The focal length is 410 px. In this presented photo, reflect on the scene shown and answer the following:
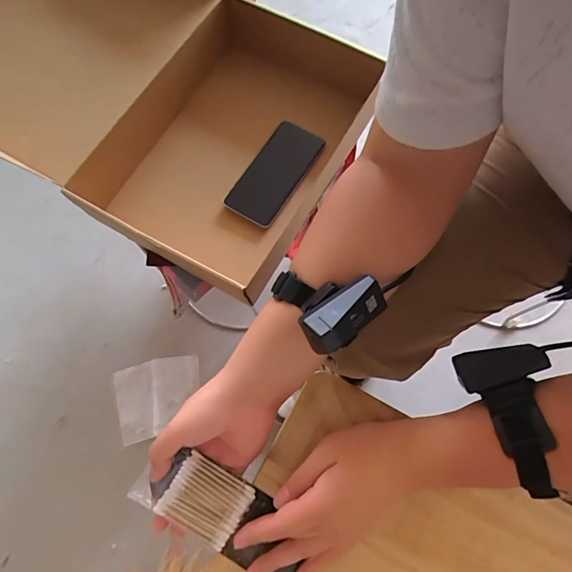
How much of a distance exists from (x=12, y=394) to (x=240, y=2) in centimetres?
89.2

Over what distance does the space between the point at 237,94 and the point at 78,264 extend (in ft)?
2.135

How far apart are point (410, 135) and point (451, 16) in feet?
0.293

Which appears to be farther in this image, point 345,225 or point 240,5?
point 240,5

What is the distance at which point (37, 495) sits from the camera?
85.4 centimetres

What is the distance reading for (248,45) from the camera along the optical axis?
1.801 feet

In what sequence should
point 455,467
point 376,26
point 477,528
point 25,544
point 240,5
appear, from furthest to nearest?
point 376,26 → point 25,544 → point 240,5 → point 477,528 → point 455,467

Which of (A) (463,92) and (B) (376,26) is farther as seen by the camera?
(B) (376,26)

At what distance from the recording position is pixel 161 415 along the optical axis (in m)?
0.871

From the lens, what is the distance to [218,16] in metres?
0.534

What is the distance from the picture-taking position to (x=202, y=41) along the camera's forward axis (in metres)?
0.534

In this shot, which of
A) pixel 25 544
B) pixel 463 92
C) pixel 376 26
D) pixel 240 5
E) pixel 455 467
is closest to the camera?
pixel 463 92

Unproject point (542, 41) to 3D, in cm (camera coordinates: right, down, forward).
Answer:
(14.0, -13.3, 21.2)

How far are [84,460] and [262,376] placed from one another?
72.1cm

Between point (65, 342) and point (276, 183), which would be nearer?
point (276, 183)

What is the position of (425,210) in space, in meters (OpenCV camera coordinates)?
(0.123, -0.066, 0.349)

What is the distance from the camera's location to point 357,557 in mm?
365

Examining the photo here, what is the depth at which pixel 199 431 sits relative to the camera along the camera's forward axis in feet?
1.158

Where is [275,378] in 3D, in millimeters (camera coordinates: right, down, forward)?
(-9, 79, 351)

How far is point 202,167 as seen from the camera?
615mm

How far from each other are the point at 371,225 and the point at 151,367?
2.317ft

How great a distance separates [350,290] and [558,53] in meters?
0.194

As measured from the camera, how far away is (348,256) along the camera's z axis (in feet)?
1.186
